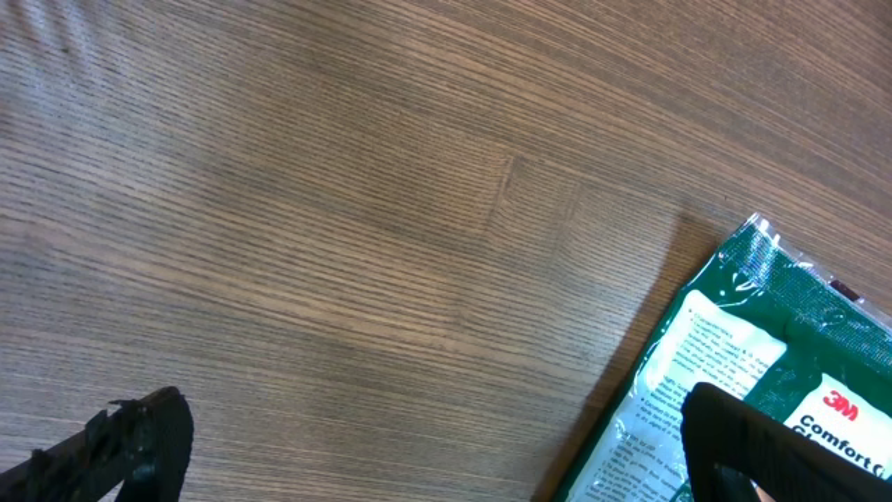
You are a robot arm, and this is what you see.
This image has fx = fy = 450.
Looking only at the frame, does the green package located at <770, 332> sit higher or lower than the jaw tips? Higher.
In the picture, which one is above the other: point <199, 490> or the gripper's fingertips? The gripper's fingertips.
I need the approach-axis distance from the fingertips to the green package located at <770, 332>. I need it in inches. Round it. 5 inches.
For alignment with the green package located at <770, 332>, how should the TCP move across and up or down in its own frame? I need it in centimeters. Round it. 17 centimeters to the right; 7 centimeters down.
